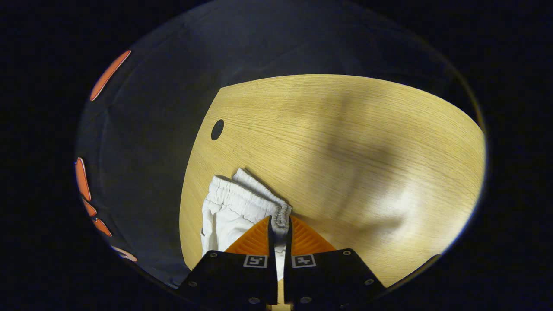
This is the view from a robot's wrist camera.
**depth of the point at (327, 119)**
149 mm

**Quick one: depth of the point at (210, 83)?**
359 mm

**How far does the point at (179, 126) lie from the point of view of this shot?**
344 mm

